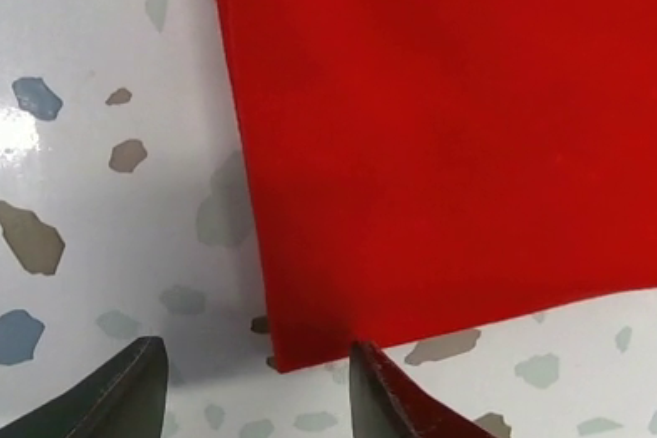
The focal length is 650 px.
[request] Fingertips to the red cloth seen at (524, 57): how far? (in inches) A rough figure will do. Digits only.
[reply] 3
